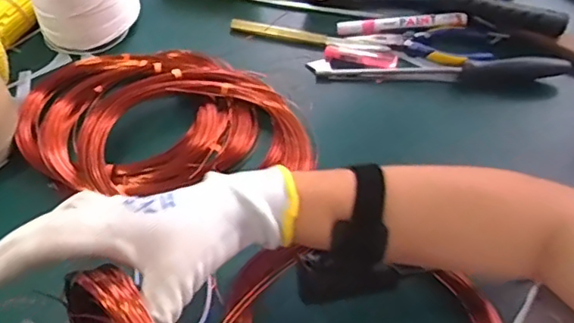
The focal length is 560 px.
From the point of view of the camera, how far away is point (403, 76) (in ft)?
1.98

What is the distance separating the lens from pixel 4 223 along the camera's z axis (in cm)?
52.8

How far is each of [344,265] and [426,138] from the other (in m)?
0.27

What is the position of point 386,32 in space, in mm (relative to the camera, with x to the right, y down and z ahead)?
(112, -147, 636)

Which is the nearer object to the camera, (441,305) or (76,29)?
(441,305)

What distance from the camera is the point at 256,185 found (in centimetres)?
35.8

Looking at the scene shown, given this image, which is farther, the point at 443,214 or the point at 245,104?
the point at 245,104

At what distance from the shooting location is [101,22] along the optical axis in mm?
626

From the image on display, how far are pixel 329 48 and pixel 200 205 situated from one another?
338mm

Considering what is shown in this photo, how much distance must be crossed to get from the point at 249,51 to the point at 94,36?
0.603 ft

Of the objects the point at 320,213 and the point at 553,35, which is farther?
the point at 553,35

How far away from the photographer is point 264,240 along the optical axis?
36.7cm

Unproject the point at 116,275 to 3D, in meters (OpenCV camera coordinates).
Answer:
(-0.096, 0.064, 0.314)

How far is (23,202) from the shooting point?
0.54m

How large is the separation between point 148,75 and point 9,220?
0.20 meters

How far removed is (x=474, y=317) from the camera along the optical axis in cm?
46.3

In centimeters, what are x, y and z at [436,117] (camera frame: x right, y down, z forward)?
(16.2, -4.9, 62.1)

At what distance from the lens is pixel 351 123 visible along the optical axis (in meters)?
0.62

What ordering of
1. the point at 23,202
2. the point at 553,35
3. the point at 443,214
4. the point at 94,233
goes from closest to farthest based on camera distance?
the point at 94,233, the point at 443,214, the point at 23,202, the point at 553,35

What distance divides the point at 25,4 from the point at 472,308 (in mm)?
582

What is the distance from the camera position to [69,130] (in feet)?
1.71

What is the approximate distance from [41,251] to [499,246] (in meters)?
0.28

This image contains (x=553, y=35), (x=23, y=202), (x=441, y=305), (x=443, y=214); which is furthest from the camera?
(x=553, y=35)
